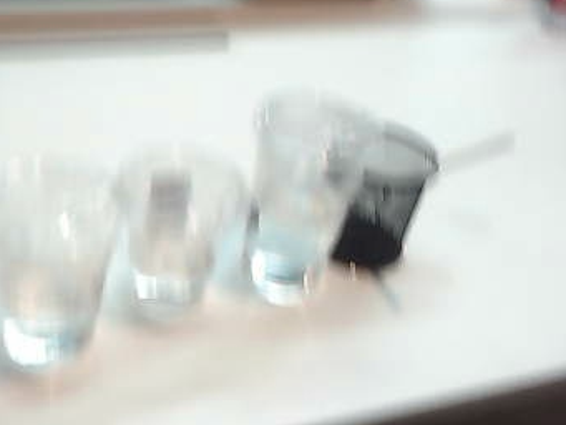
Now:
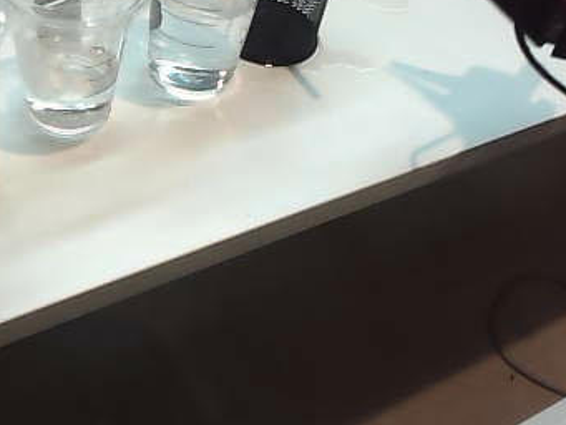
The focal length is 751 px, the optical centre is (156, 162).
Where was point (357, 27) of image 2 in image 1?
[441, 246]
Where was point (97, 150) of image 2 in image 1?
[186, 332]
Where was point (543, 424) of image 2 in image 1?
out of view
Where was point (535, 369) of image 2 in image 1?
out of view
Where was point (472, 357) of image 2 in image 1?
out of view
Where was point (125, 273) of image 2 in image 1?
out of view
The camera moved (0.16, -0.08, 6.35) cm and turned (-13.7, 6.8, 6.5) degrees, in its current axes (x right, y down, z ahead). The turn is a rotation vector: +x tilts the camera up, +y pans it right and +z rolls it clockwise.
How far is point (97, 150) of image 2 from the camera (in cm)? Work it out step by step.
Match in image 1: (186, 332)
Lens distortion: small
Corrected for the turn = (186, 332) rotated by (13.7, -6.8, -6.5) degrees = (105, 151)
Shift in x = 105 - 97 = 8 px, too small to triangulate
Depth: about 50.9 cm
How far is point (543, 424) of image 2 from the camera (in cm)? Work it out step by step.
Match in image 1: out of view, so can't triangulate
Depth: about 41.8 cm
